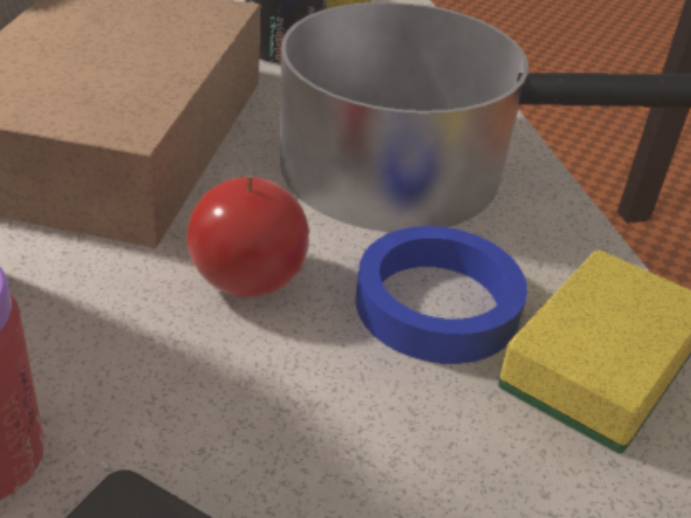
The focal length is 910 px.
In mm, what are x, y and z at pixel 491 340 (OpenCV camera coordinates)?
(83, 46, 532)

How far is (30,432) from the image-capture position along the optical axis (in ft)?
1.404

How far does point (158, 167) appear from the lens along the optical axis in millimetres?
568

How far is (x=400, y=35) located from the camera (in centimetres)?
71.4

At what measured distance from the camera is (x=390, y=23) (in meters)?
0.709

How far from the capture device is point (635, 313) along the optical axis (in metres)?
0.530

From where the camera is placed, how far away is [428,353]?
530 mm

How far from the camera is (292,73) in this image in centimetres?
60.2

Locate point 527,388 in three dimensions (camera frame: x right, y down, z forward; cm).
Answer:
(9.9, 7.0, 50.8)

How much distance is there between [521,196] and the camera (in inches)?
26.64

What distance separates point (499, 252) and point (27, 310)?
0.294 m

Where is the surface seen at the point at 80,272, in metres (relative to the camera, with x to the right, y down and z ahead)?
(-0.169, 0.008, 0.571)

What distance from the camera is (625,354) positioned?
1.649 ft
